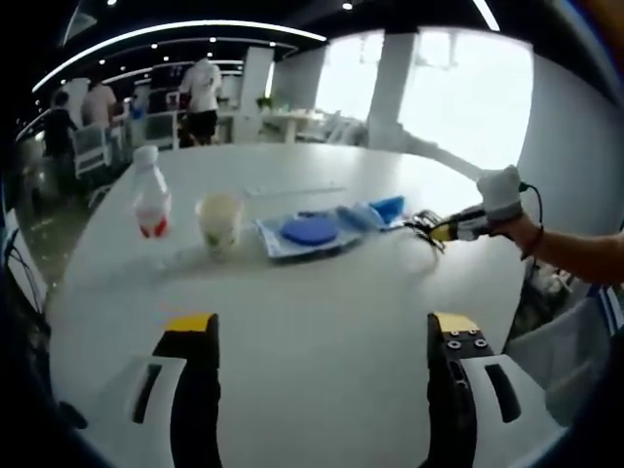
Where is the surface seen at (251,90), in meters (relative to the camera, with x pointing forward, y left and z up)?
(4.367, 1.840, 3.661)

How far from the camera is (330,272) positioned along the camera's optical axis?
1.011ft

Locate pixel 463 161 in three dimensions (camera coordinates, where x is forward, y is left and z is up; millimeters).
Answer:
(1821, -1596, 750)

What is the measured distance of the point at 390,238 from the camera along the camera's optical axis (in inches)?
16.51

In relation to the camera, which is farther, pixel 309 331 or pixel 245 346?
pixel 309 331

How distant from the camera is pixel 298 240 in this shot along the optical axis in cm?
34.5

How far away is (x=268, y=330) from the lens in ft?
0.690

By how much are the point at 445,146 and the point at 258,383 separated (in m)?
2.653

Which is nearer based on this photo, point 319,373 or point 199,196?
point 319,373

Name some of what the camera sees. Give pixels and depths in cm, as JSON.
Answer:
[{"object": "paper cup", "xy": [220, 220], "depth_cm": 24.3}, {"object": "bagged blue disc", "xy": [310, 230], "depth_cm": 36.9}, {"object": "blue wipes pack", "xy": [389, 206], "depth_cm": 48.1}, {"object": "plastic bottle", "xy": [151, 198], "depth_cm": 18.4}]

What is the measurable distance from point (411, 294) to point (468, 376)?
26.4 centimetres

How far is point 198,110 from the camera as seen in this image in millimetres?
1835

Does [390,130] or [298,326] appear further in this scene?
[390,130]

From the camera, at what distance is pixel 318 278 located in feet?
0.965

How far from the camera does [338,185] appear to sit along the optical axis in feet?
2.020

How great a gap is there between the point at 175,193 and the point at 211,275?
30.6 cm

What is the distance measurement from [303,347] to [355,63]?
4130mm

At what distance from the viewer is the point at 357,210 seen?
0.452 m
